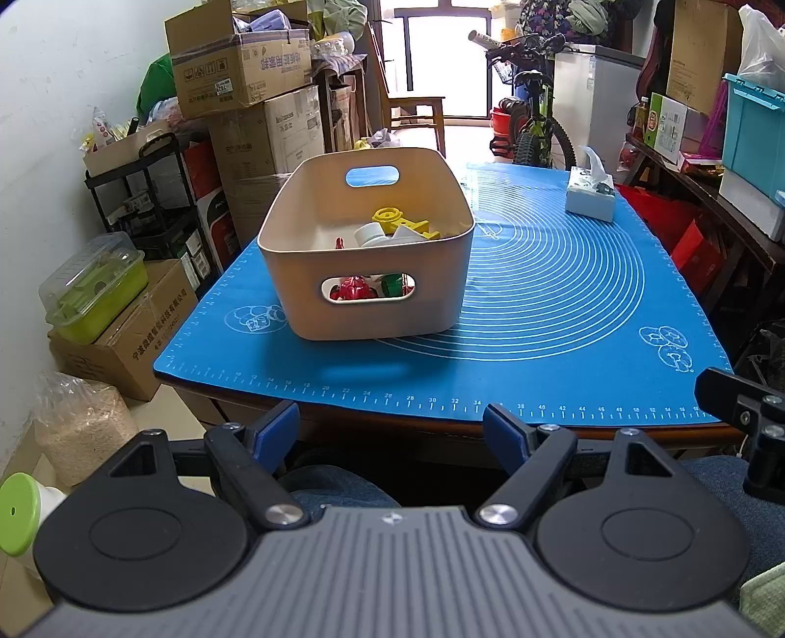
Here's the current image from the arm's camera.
(1) Measured side to side, is the beige bin larger than 30 centimetres? Format: JSON
Solution: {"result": false}
(2) Camera-to-yellow toy near (x=382, y=216) range (centimeters)? Format: JSON
Solution: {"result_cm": 52.9}
